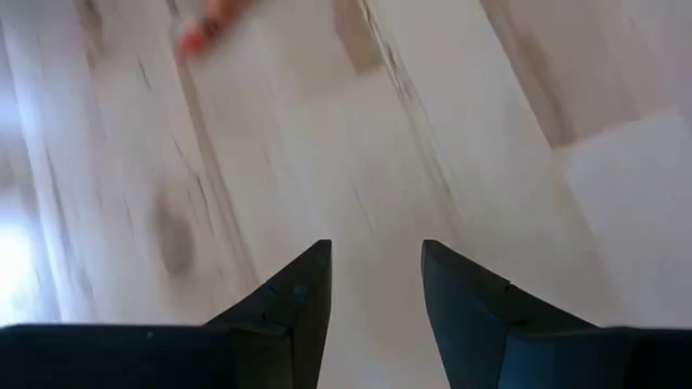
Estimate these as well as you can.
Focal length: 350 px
Give me the depth of the spot at pixel (363, 94). Roughly is fine.
Answer:
142 millimetres
Please verify whether the lens is less than 70 millimetres from the spot at pixel (161, 255).
Answer:
no
Please tell me the depth of the spot at pixel (89, 37) as seen from the camera. Roughly is fine.
Answer:
173 millimetres
Give the 3D distance separating the spot at pixel (89, 37) and the spot at pixel (161, 255). Roughly is fine.
Answer:
117 millimetres
How far away does the spot at pixel (331, 53) sit from the point where this was shot? Roughly is fine.
Answer:
147 millimetres
